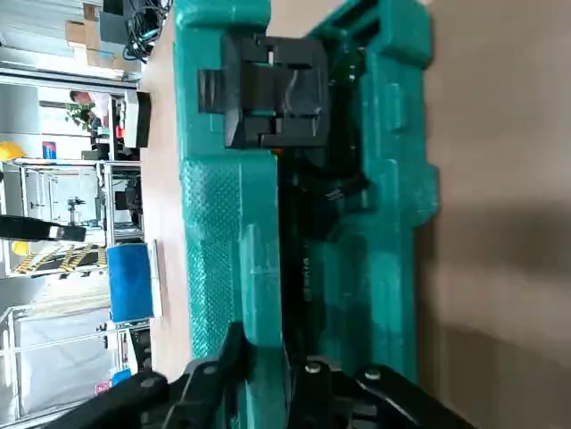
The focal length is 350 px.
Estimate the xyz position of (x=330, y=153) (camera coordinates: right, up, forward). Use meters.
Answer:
(0.023, 0.033, 0.183)

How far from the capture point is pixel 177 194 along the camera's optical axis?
2.460 feet

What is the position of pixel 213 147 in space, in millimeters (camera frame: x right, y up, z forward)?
(-31, 29, 145)

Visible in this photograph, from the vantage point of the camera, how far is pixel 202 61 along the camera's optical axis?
0.478ft

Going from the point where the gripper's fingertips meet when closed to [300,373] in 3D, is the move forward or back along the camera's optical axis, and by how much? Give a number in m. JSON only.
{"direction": "back", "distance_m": 0.050}

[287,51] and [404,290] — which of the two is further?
[404,290]

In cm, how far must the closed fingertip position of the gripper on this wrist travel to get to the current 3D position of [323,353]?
5.6

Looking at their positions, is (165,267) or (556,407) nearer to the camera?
(556,407)

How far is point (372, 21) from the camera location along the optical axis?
17.1 centimetres

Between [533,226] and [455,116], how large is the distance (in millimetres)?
64

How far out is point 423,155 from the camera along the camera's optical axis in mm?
177

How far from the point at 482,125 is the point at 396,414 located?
0.13m

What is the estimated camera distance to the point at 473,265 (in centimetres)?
16.7

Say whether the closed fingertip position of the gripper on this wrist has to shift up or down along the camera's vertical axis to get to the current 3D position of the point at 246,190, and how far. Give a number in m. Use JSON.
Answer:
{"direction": "up", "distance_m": 0.065}

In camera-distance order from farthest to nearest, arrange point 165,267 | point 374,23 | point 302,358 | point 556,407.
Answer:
point 165,267, point 374,23, point 556,407, point 302,358

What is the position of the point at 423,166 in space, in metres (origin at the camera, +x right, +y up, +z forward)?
(0.070, 0.025, 0.177)

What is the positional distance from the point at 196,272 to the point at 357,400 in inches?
3.84

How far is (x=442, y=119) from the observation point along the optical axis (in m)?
0.18

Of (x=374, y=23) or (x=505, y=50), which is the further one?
(x=374, y=23)

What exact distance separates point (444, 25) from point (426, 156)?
66mm

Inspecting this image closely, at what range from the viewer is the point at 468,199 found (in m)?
0.17

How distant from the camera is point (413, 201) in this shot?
0.18 metres

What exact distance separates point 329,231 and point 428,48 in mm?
107

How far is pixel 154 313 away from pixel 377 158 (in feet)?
3.36

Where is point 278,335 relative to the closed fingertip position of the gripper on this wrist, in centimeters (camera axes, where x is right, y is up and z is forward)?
(0.5, 0.5, -1.1)

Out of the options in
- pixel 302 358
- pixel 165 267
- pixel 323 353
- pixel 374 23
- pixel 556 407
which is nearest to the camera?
pixel 302 358

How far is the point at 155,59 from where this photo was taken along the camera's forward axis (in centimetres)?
92.2
